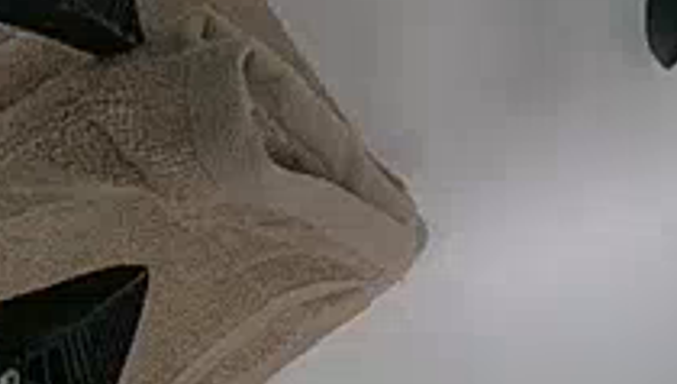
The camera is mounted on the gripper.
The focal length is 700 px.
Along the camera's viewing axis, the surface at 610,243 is 37.7 centimeters out.
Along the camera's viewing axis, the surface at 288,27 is 28.2 centimeters out.
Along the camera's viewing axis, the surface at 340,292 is 29.4 centimeters out.
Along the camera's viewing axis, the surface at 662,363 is 42.1 centimeters out.
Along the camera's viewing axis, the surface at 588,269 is 37.7 centimeters out.
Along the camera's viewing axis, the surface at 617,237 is 37.6 centimeters out.
